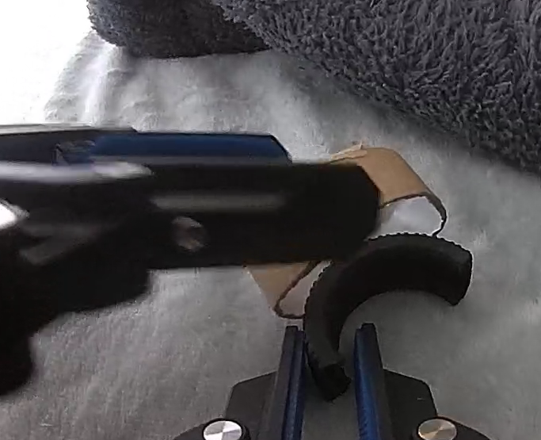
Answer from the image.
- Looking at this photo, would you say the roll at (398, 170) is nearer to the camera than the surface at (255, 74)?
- Yes
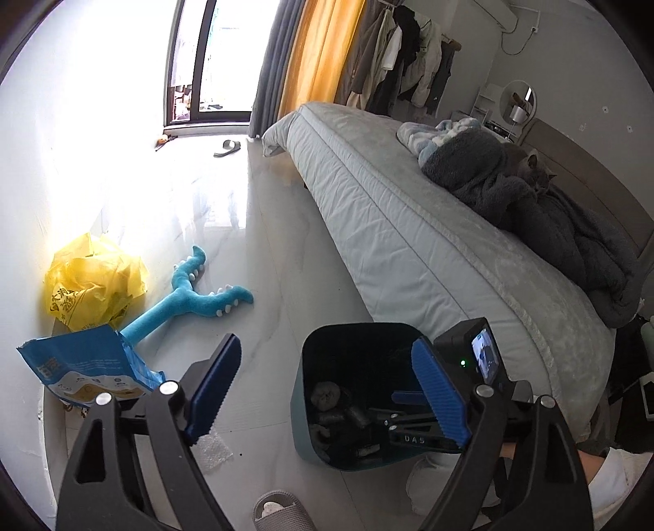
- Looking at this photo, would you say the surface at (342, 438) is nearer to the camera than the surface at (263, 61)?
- Yes
